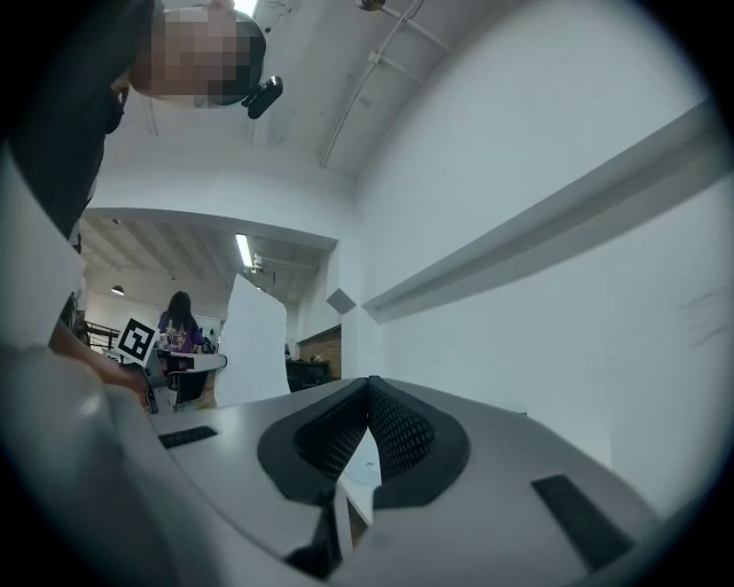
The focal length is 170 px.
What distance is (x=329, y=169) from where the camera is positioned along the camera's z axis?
1.774 meters

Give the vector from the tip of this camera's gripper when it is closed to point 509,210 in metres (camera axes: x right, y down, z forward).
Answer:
(0.467, -0.323, 0.335)

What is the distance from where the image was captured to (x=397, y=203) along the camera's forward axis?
106.3 cm

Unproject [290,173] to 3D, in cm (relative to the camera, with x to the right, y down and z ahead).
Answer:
(-82.7, -127.3, 154.5)

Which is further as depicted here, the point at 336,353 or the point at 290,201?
the point at 336,353

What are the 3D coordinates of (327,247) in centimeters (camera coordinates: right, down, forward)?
(-41.4, -46.4, 169.3)

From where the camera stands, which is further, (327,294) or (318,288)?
(318,288)

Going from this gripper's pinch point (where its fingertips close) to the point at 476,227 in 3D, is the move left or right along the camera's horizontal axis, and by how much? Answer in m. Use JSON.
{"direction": "right", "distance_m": 0.404}

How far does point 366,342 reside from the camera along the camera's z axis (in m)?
1.289

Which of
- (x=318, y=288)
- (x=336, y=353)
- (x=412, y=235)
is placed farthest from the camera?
(x=318, y=288)

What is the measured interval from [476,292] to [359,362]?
909 mm

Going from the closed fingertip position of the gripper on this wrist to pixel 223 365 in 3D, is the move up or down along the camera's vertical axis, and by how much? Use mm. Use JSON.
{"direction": "down", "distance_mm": 80}

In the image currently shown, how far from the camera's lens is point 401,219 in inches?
39.48

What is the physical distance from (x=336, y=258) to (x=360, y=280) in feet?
1.061

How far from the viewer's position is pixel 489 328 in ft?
2.032

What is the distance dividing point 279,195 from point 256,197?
21.7 centimetres

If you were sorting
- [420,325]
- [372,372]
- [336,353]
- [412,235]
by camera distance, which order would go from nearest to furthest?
[412,235], [420,325], [372,372], [336,353]

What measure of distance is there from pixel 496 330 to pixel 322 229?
4.989 feet

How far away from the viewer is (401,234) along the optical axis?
98.1 cm

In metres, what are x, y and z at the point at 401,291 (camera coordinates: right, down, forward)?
(0.212, -0.008, 1.083)

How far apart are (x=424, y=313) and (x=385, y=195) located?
92.2cm

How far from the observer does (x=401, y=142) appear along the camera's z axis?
1091mm

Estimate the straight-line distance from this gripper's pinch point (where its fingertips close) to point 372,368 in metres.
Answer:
1.242

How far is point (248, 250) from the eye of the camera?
2.745 m

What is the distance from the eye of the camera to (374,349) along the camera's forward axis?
1.296 m

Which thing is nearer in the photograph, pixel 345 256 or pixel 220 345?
pixel 220 345

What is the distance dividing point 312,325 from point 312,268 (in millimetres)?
1157
